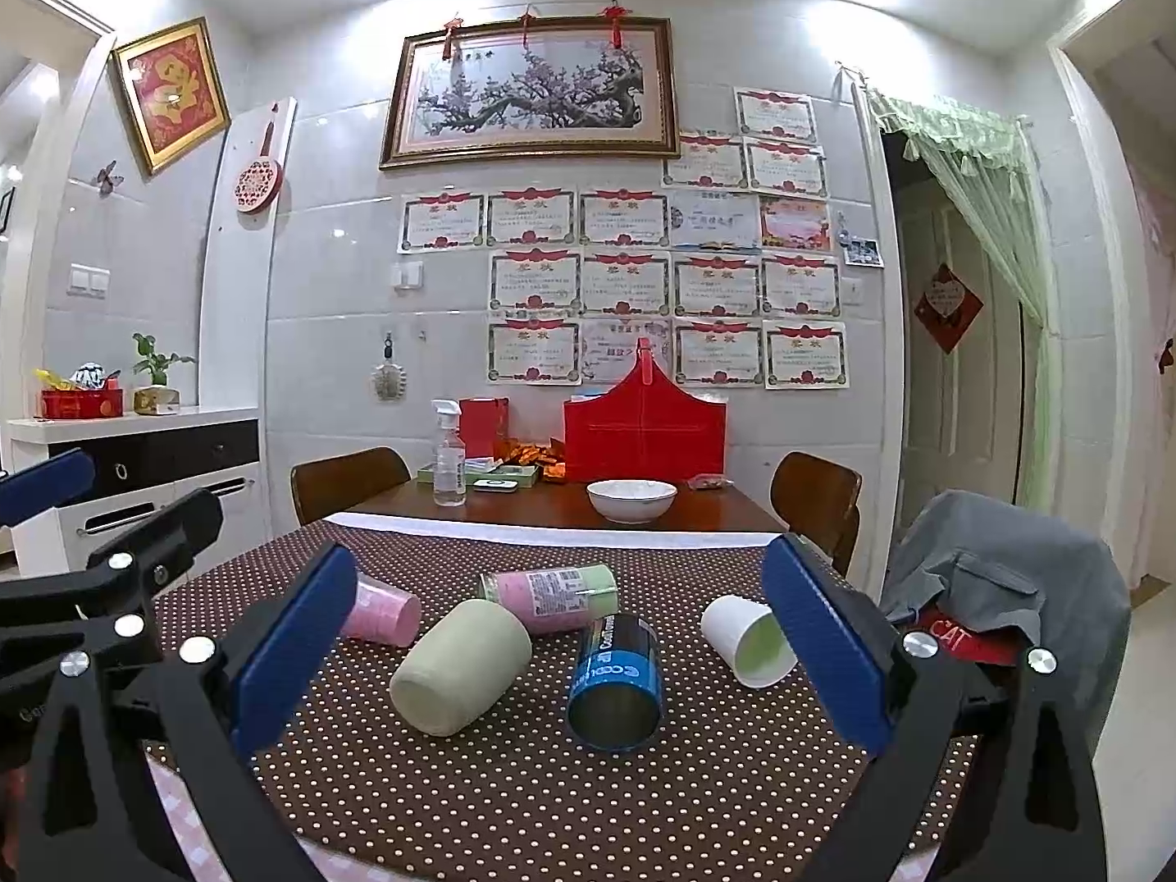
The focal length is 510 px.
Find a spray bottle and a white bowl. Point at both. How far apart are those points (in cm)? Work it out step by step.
Spray bottle: pixel (449, 461), depth ≈ 101.9 cm
White bowl: pixel (631, 502), depth ≈ 87.0 cm
Offset across the image ≈ 35.6 cm
Depth offset = 101.9 − 87.0 = 14.9 cm
Straight-line distance = √(offset across the image² + depth offset²) = √(35.6² + 14.9²) = 38.6 cm
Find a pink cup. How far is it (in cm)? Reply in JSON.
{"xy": [385, 613], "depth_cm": 41.8}
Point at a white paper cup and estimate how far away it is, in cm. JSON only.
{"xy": [741, 628], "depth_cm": 36.6}
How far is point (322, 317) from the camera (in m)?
1.558
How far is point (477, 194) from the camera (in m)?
1.500
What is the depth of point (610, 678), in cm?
29.5
